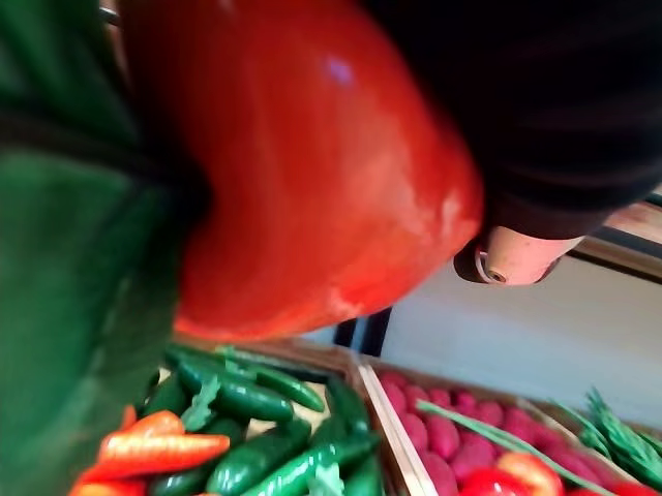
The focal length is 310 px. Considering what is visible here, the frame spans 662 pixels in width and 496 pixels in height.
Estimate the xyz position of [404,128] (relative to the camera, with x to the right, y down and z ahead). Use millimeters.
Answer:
(15, -29, 71)

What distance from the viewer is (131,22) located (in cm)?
6.9

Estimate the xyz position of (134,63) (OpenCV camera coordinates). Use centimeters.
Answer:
(-4.8, -4.6, 7.3)

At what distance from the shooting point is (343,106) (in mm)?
70

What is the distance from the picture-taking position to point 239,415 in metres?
0.315

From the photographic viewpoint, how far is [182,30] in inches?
2.62

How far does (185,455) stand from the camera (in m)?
0.241

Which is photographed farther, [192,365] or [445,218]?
[192,365]

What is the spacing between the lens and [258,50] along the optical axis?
0.212 ft

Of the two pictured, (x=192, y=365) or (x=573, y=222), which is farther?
(x=192, y=365)

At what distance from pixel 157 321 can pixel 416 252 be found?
0.245 ft

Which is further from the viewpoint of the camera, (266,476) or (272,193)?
(266,476)

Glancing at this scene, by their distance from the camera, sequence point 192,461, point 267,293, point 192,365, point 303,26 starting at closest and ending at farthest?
point 303,26
point 267,293
point 192,461
point 192,365

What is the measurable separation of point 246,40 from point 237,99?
1.1 centimetres

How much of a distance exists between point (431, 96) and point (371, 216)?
30 mm

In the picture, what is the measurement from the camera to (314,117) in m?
0.069

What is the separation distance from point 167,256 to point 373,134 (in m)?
0.063

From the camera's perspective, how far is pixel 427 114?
0.074 metres

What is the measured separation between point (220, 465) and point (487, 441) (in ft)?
1.088

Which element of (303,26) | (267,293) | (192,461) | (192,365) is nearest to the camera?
(303,26)

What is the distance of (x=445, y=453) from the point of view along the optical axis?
1.177 ft

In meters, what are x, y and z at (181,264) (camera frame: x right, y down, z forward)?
(-0.045, 0.002, 0.089)

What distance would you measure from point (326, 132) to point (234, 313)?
0.184ft
